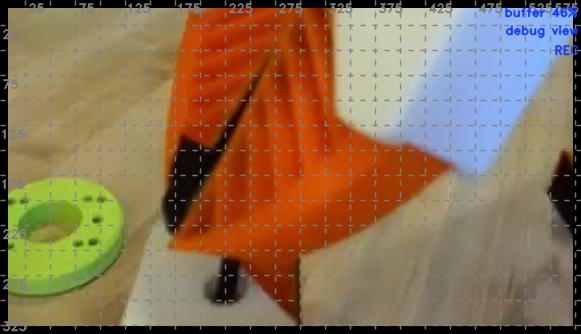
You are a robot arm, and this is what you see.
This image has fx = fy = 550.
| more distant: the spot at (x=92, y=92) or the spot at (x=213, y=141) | the spot at (x=92, y=92) |
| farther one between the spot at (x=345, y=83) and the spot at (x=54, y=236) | the spot at (x=54, y=236) |
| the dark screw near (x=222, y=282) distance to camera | 12 cm |
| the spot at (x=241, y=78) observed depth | 15 cm |
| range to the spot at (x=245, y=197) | 13 cm |
